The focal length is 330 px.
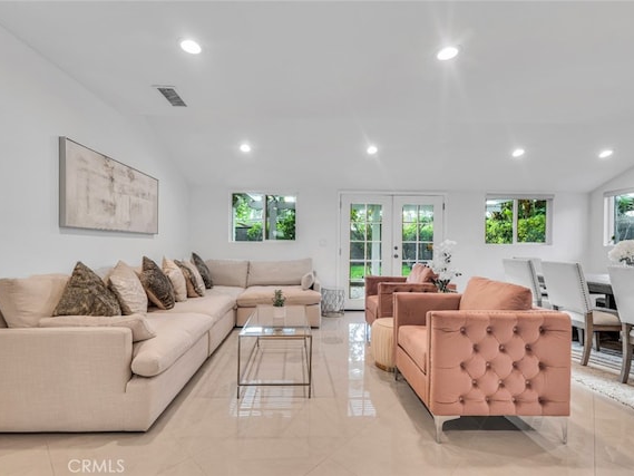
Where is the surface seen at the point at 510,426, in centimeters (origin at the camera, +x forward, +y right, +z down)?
(215, 124, 121)

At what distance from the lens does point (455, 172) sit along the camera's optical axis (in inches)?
204

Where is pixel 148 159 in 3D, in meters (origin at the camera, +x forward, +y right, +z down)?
(3.93, -2.04, -0.94)

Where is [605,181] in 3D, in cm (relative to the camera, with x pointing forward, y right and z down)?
(556, 476, -94)

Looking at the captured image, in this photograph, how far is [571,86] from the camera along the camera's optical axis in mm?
2901

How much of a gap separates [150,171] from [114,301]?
6.96 ft

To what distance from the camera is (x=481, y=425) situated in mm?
2146

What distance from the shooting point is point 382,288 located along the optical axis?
136 inches

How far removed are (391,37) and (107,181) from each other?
2.70 metres

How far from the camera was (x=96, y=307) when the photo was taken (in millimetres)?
2205

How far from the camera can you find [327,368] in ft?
9.94

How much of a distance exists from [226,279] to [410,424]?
361 centimetres

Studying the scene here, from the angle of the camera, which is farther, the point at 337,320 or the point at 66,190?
the point at 337,320

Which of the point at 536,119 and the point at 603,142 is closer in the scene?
the point at 536,119

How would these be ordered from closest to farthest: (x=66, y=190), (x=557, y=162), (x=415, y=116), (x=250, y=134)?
(x=66, y=190)
(x=415, y=116)
(x=250, y=134)
(x=557, y=162)

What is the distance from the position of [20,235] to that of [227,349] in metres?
2.09

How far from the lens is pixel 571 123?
3.87m

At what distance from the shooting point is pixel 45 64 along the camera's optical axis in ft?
7.72

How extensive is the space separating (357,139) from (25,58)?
3302 mm

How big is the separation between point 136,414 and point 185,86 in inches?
96.2

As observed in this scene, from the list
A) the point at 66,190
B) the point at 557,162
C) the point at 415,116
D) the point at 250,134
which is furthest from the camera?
the point at 557,162

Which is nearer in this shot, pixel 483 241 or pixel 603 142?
pixel 603 142

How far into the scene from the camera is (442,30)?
6.81 feet
